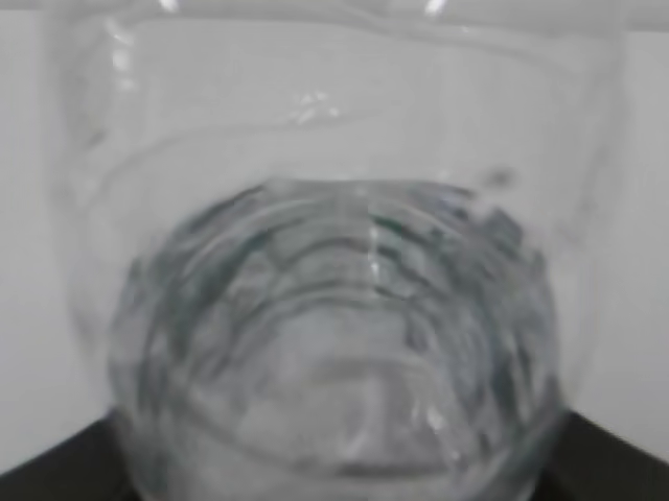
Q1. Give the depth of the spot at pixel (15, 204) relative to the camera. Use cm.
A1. 25.4 cm.

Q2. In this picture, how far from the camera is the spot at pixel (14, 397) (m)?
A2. 0.176 m.

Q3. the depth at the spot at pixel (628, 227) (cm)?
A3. 21.5 cm.

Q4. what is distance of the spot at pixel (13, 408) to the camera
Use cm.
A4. 17.3 cm.

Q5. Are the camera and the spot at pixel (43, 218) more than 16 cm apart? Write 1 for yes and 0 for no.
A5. 1

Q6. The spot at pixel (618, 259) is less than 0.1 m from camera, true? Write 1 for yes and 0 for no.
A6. 0

